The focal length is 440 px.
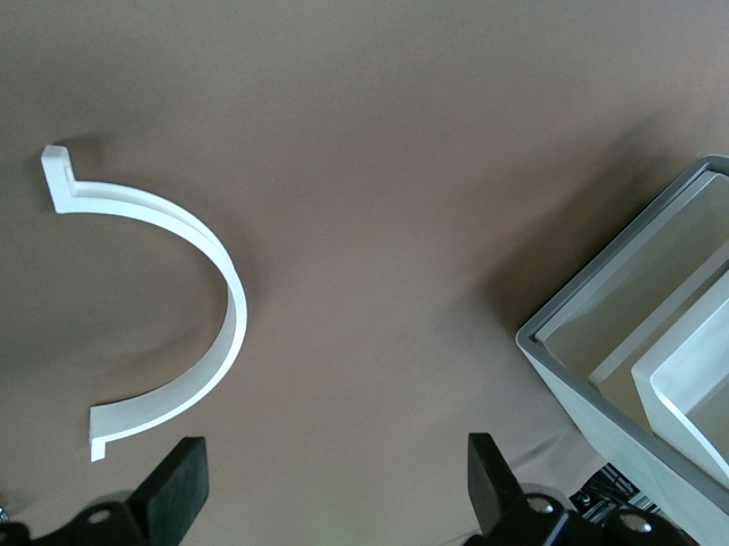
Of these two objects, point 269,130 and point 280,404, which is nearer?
point 269,130

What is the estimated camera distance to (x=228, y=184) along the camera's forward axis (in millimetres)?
249

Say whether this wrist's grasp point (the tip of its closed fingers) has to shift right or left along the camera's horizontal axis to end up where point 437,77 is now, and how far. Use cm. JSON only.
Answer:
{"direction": "right", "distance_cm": 5.4}

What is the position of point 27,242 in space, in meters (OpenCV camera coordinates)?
(-0.170, -0.018, 0.219)

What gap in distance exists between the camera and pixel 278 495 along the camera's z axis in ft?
1.341

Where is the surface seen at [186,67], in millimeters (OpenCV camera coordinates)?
(-88, -102, 212)

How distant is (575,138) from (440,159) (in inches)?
5.15

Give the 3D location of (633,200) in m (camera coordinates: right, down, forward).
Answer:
(0.263, -0.077, 0.434)

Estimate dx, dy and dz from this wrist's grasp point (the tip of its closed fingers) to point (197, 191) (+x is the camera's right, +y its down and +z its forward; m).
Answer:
(-0.084, -0.110, 0.079)

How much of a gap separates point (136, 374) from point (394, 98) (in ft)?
0.783

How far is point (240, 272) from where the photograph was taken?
0.917 feet

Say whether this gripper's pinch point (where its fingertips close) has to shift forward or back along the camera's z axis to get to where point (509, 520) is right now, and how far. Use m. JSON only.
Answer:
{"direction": "back", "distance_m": 0.065}

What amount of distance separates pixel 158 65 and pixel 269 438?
284mm

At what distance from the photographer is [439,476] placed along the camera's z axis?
1.740ft

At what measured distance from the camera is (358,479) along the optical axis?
456mm

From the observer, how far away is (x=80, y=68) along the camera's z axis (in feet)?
0.639

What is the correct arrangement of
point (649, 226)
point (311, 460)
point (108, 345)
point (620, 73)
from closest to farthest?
point (108, 345), point (620, 73), point (311, 460), point (649, 226)

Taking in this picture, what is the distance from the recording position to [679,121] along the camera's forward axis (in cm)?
40.4

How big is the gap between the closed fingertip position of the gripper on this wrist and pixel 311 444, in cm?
25.0

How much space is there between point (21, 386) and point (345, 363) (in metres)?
0.213

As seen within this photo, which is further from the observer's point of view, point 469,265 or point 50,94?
point 469,265

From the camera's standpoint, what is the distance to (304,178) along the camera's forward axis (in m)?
0.268

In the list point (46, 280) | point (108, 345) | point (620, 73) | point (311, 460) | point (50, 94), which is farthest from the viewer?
point (311, 460)

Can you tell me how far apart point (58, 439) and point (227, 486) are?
14.1cm

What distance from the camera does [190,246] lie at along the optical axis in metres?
0.256

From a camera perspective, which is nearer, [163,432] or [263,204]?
[263,204]

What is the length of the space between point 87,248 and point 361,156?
16.4 cm
